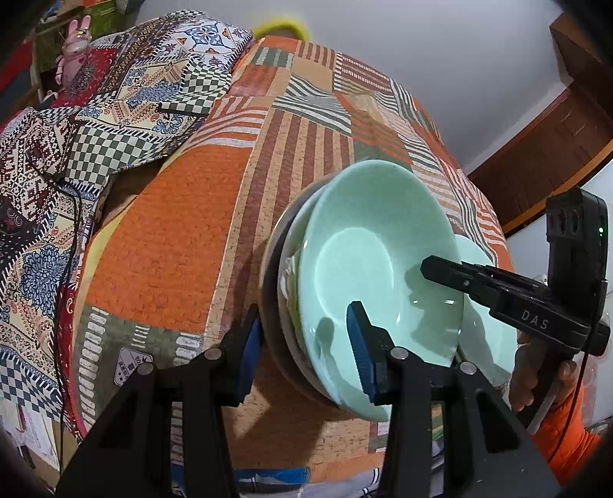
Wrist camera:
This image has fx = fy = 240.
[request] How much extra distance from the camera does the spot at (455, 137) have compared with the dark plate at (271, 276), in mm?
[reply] 1545 mm
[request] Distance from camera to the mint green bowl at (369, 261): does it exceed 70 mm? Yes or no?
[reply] yes
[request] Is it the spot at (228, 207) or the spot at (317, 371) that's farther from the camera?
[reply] the spot at (228, 207)
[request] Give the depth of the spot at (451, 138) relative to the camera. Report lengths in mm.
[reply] 1677 mm
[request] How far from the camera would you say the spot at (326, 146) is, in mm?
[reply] 277 mm
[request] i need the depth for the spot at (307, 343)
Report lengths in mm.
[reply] 90 mm
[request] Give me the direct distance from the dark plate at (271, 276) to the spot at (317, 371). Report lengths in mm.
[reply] 48 mm
